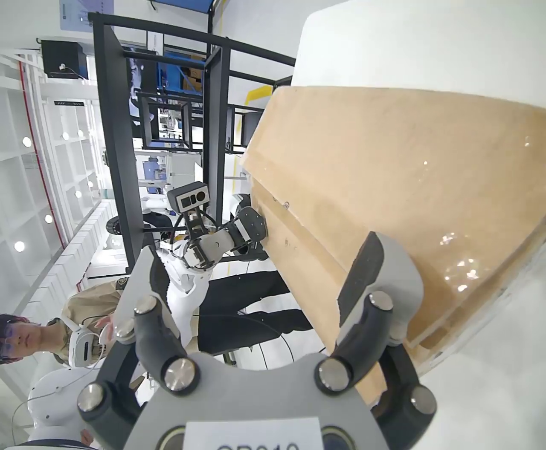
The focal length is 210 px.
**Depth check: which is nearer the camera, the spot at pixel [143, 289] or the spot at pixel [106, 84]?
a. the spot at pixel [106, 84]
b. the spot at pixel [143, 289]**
b.

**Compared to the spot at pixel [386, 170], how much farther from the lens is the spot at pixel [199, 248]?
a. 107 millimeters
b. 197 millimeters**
b.

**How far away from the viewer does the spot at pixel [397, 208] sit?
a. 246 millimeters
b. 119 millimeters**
b.

